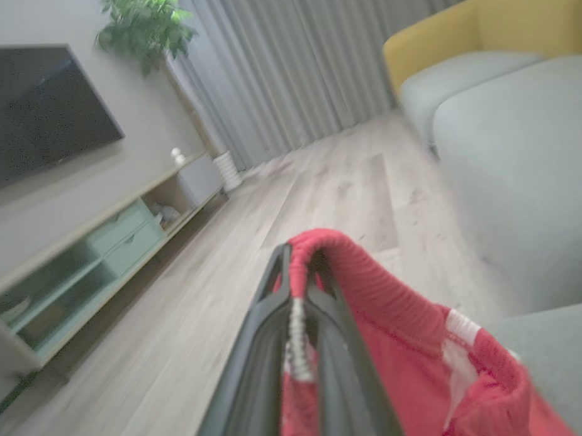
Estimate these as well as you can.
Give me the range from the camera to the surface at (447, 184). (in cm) Its depth is about 139.9 centimeters.
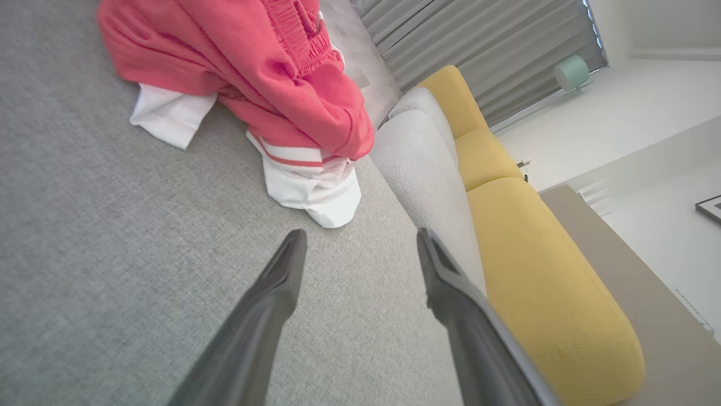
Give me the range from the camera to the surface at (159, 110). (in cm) Its depth is about 14.6 centimeters.
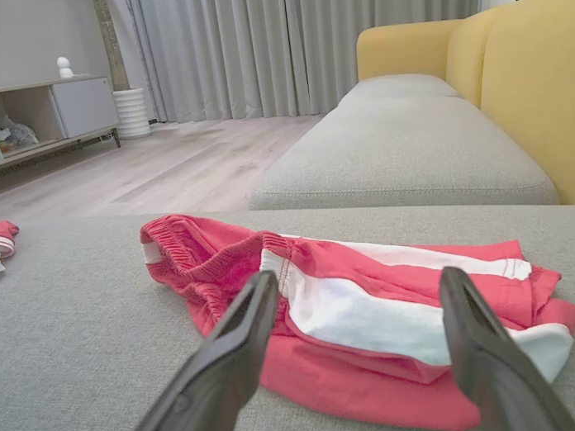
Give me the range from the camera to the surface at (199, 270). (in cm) Its depth is about 29.7 centimeters.
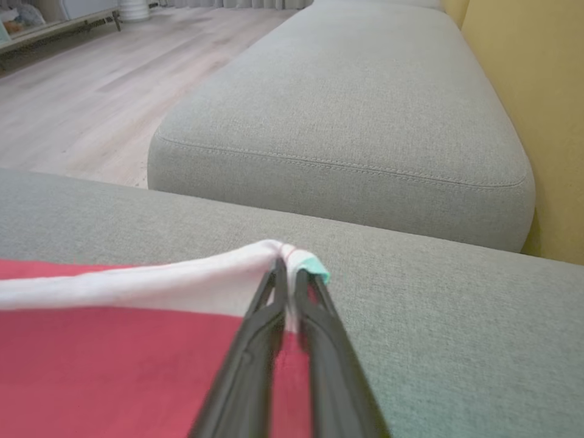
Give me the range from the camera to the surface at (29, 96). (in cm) Its depth is about 148.6 centimeters.
